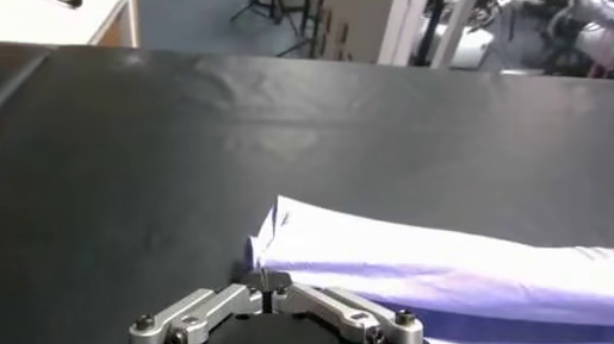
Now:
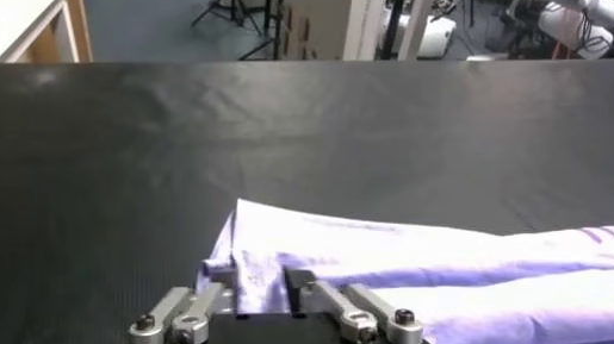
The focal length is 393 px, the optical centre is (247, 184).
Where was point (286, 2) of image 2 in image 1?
[326, 6]
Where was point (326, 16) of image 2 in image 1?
[365, 21]
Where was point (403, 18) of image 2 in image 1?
[440, 28]
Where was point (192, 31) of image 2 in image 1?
[231, 26]
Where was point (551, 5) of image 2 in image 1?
[590, 25]
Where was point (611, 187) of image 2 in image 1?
[596, 185]
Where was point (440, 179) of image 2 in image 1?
[453, 165]
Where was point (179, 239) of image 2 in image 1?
[248, 189]
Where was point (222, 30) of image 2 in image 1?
[260, 27]
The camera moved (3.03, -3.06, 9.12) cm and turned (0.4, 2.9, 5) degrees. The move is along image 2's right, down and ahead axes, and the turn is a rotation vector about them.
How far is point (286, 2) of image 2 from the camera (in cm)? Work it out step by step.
In image 1: (326, 6)
Lens distortion: small
Without the rotation = (326, 6) rotated by (-0.4, -2.9, -5) degrees = (290, 5)
Shift in x = 290 - 286 = 4 px, too small to triangulate
Depth ≈ 177.5 cm
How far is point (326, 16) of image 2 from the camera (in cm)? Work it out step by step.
In image 1: (365, 21)
Lens distortion: small
Without the rotation = (365, 21) rotated by (-0.4, -2.9, -5) degrees = (329, 18)
Shift in x = 329 - 326 = 3 px, too small to triangulate
Depth ≈ 135.7 cm
